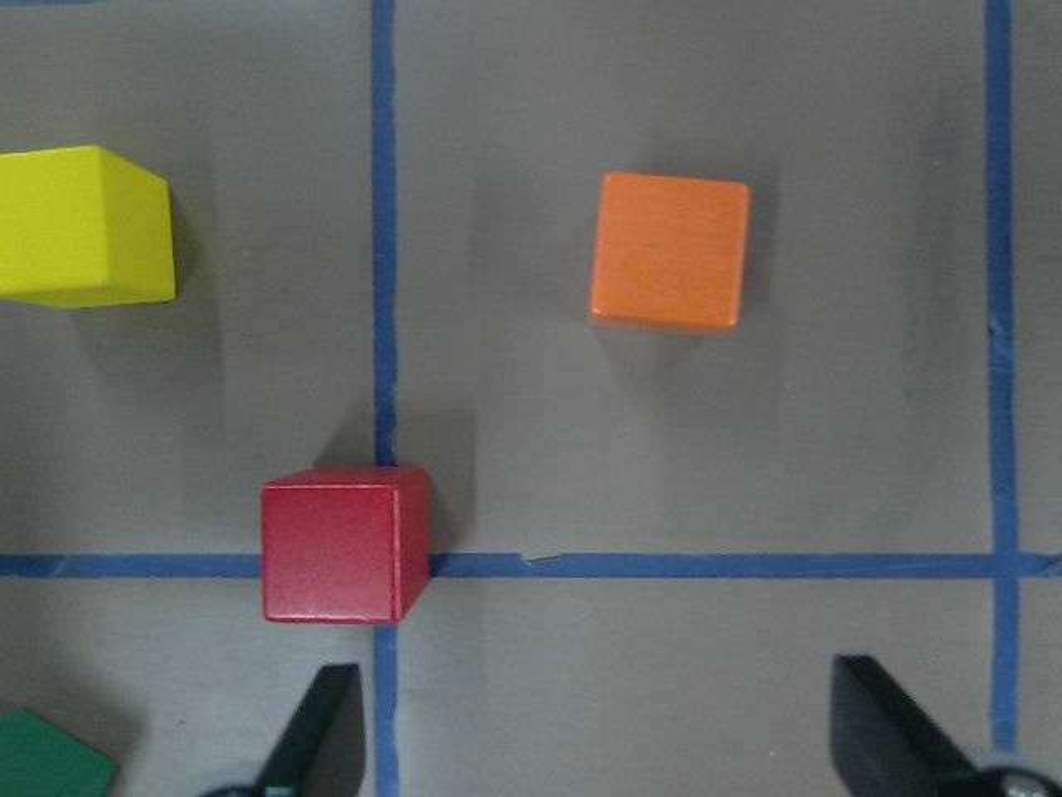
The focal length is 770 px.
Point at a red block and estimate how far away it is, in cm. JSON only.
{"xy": [344, 547], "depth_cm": 24.4}
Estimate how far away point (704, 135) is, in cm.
28.2
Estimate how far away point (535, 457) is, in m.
0.289
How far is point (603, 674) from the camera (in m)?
0.291
